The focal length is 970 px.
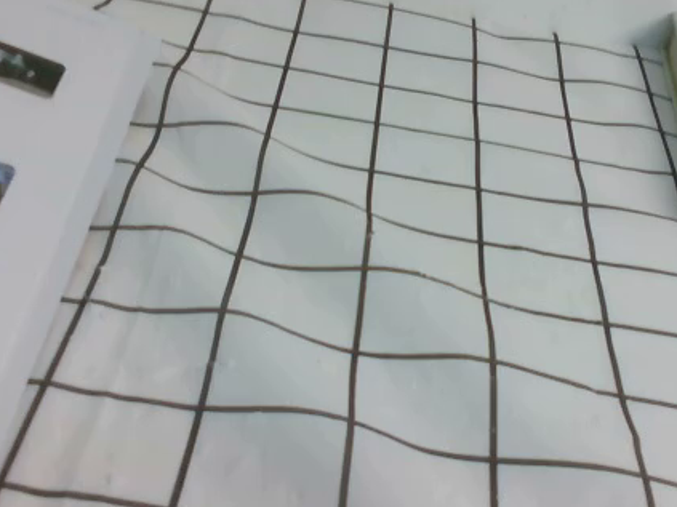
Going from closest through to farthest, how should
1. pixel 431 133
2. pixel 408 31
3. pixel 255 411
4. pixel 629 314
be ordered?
pixel 255 411 < pixel 629 314 < pixel 431 133 < pixel 408 31

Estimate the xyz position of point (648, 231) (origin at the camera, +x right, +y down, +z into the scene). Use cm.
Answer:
(13.7, -1.0, 42.7)

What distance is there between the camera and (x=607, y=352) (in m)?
0.359

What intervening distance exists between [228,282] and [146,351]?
0.045 meters

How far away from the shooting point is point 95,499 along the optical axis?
0.277 metres

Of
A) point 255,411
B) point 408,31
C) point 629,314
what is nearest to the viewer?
point 255,411

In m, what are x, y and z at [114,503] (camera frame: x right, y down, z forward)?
(-0.064, 0.071, 0.276)

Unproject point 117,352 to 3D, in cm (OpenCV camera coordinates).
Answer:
(-7.2, 3.3, 32.1)

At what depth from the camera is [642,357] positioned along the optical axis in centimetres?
36.0

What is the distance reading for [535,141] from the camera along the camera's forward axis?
47.3 cm

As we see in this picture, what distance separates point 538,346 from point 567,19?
27.3 centimetres

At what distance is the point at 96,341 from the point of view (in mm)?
324

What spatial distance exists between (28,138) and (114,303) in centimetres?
9.6

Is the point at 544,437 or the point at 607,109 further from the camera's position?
the point at 607,109

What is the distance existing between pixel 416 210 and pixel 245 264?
86 millimetres

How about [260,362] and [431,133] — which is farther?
[431,133]

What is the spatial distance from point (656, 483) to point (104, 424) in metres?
0.178

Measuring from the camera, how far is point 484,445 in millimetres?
313

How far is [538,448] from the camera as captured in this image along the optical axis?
0.316 metres

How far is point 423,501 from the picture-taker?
0.290m

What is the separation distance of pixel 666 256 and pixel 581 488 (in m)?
0.145

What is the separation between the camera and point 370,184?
421mm

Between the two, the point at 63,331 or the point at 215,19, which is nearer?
the point at 63,331
